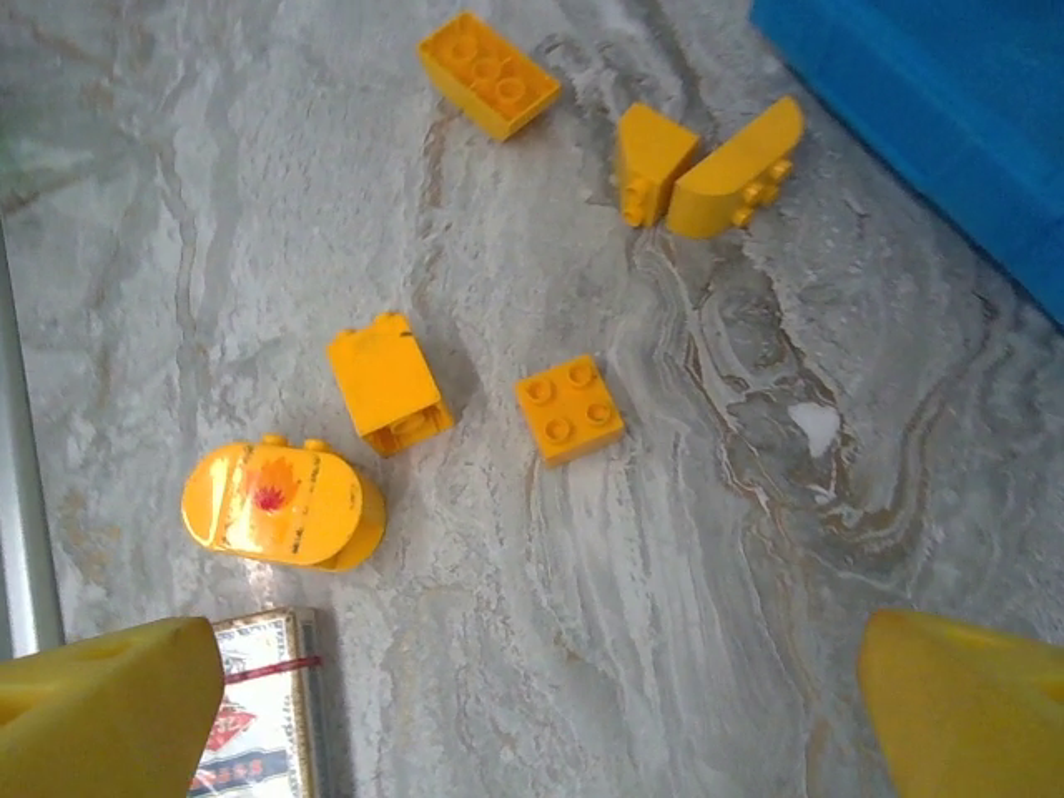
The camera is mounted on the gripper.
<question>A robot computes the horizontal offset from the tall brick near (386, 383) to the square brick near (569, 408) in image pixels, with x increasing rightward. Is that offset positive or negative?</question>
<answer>positive</answer>
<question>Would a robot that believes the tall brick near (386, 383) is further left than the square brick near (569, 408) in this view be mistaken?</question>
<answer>no</answer>
